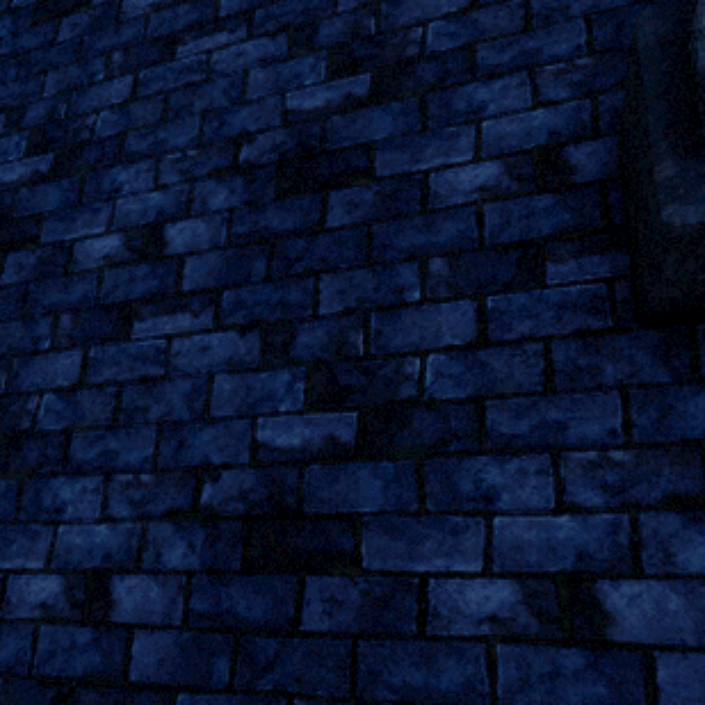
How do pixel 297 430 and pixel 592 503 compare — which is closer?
pixel 592 503

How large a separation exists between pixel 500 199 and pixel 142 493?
1.60 metres

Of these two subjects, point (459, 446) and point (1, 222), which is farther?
point (1, 222)

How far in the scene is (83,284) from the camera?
10.0 ft

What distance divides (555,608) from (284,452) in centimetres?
95

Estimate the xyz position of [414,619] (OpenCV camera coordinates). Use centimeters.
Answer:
(17, 78, 208)

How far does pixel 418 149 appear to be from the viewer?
9.79 feet

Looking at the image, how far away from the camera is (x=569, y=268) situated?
2.59m

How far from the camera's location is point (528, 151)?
286 cm

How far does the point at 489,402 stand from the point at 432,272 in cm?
54

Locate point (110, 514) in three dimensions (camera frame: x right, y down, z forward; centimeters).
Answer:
(-87, 57, 245)

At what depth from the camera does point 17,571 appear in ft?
7.90

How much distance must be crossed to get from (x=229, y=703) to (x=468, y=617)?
2.47 feet

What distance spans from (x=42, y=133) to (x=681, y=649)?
3416 millimetres

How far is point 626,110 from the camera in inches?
100

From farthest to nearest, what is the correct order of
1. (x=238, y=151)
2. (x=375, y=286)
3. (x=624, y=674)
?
(x=238, y=151) → (x=375, y=286) → (x=624, y=674)

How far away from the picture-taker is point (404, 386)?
8.15ft

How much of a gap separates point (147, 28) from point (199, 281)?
1.61m

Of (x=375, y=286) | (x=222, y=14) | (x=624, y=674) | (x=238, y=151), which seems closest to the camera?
(x=624, y=674)

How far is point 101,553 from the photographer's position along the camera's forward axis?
238 centimetres

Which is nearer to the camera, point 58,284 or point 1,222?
point 58,284

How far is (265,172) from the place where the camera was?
3.11 m

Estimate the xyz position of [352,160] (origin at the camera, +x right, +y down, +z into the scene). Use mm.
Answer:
(-35, -703, 3034)
